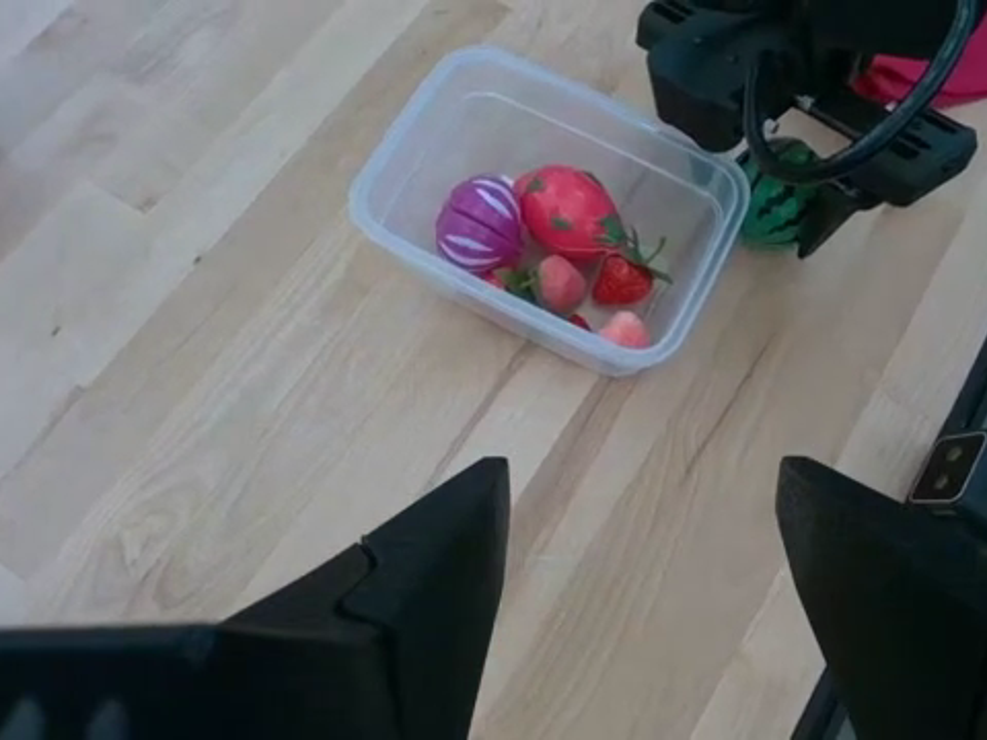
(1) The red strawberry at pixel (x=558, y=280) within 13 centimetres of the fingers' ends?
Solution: no
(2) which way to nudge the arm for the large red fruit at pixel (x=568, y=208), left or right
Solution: left
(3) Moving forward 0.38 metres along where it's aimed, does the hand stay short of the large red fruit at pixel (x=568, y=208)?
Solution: no
